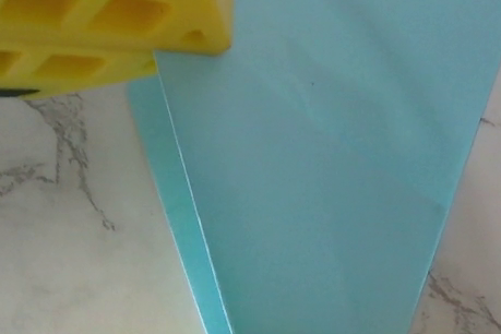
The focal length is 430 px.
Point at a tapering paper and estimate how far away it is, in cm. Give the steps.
Pixel: (345, 162)
Opposite edges: (135, 118), (445, 222)
Size in pixels = √((445 - 135)² + (222 - 118)²) = 327 px
Real size ≈ 9.1 cm
Depth = focal length · real size / size in pixels = 430 · 9.1 / 327 = 12.0 cm
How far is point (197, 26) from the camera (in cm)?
6.5
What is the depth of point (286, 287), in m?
0.108
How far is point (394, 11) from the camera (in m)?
0.128
